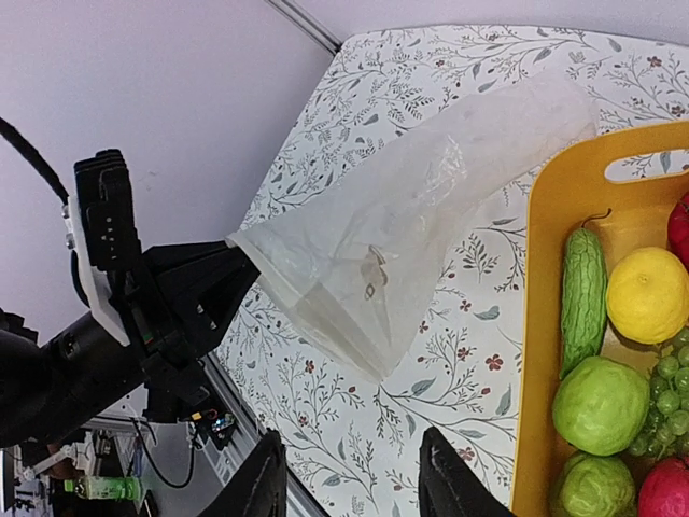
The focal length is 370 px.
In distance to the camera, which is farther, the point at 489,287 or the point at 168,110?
the point at 168,110

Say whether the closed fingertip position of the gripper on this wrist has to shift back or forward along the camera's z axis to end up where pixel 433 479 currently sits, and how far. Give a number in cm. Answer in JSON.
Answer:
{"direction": "back", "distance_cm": 1.9}

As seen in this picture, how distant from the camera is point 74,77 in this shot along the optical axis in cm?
46.5

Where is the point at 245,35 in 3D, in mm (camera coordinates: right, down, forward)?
(-206, -453, 639)

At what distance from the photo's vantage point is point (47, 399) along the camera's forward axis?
139 millimetres

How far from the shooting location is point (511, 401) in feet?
0.998

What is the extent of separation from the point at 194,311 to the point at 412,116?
0.424 metres

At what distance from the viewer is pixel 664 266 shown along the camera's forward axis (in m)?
0.192

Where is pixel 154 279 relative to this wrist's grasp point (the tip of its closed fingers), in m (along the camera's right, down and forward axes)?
(-0.107, -0.040, 0.090)

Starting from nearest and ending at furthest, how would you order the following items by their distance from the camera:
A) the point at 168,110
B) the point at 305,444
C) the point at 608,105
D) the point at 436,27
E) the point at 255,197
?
the point at 608,105, the point at 305,444, the point at 436,27, the point at 168,110, the point at 255,197

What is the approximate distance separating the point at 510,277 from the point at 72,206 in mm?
359

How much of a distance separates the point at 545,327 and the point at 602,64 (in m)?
0.333

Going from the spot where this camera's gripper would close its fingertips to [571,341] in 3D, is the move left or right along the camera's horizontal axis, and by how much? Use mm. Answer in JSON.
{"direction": "right", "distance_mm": 180}

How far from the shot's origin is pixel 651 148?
19.6 cm

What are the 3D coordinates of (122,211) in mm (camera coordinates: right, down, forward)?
(-96, -19, 136)

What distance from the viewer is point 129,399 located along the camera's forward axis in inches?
18.59

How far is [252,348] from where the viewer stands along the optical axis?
58.1 cm

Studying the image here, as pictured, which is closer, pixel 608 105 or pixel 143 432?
pixel 608 105

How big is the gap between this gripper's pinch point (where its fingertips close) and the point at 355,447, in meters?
0.351

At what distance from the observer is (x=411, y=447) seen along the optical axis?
0.353 m

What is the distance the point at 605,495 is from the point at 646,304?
13.8 centimetres

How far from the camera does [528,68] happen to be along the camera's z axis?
39.1cm

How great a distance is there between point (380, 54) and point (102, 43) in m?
0.511

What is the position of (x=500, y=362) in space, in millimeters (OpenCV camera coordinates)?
(149, 103, 325)

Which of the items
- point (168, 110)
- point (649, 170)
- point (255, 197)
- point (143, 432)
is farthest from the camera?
point (143, 432)

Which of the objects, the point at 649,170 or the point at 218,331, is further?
the point at 649,170

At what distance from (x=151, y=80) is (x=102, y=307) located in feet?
1.940
